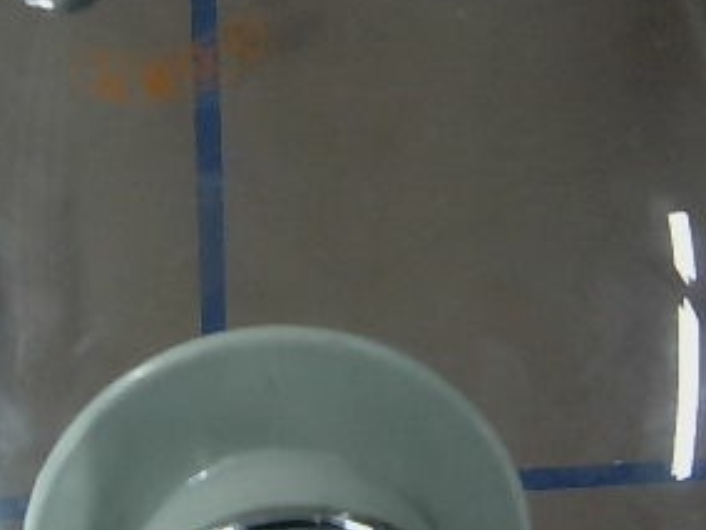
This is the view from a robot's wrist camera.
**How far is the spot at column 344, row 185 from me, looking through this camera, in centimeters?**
That's 41.6 centimeters.

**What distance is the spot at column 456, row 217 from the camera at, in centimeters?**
That's 43.2 centimeters.

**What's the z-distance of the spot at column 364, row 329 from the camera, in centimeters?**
Maybe 43.3 centimeters.

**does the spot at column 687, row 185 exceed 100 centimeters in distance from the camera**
No.

